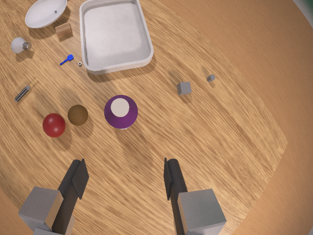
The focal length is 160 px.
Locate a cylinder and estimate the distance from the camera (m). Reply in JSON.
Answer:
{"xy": [211, 78], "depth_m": 0.469}

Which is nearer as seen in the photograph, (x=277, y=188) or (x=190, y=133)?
(x=190, y=133)

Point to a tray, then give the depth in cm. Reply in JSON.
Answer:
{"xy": [114, 34], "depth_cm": 44.4}

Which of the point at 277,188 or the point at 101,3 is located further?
the point at 277,188

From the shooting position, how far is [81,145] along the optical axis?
1.313 feet

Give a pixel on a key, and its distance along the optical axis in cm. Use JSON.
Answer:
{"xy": [68, 58], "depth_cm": 40.8}

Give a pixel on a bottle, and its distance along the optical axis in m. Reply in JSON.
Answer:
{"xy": [121, 111], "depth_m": 0.249}

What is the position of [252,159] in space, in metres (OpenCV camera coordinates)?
(0.371, 0.157, 0.509)

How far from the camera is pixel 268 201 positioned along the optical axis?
1.25m

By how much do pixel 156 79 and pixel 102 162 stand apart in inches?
11.28

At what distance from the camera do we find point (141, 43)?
1.503 ft

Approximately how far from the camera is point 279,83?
1402 mm

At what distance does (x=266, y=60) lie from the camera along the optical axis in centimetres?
139.0

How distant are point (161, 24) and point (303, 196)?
287.8cm

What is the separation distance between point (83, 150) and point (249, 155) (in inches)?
22.31

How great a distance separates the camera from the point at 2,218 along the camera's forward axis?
2.332 ft

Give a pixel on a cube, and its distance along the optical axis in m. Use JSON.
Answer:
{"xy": [184, 88], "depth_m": 0.441}

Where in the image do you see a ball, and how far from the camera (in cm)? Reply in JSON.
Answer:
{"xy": [77, 115], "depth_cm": 35.4}

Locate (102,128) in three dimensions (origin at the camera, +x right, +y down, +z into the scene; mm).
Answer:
(-149, 30, 416)

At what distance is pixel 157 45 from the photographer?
1.547 feet

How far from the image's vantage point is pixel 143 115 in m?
0.44

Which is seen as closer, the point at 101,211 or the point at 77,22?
the point at 101,211

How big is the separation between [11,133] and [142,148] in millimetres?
436
